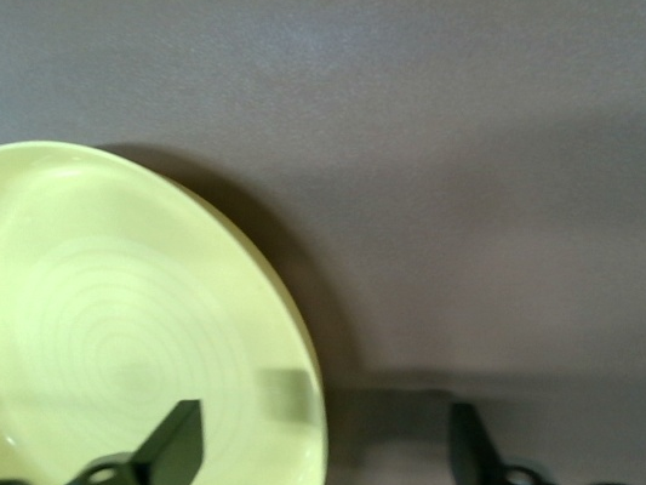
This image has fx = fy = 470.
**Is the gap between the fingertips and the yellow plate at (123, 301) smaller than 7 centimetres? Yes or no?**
No

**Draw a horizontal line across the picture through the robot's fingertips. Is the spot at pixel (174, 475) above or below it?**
Below

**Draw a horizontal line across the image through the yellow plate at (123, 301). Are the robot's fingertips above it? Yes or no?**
No

